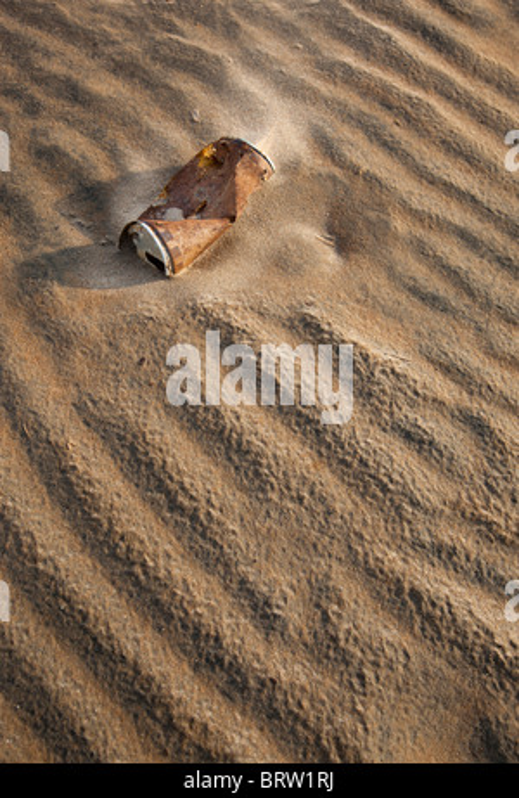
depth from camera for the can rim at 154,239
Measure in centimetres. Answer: 66.7 cm
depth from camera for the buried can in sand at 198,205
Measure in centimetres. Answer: 72.3 cm
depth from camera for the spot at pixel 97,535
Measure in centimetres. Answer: 59.4 cm
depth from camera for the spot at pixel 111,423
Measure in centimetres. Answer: 62.7 cm
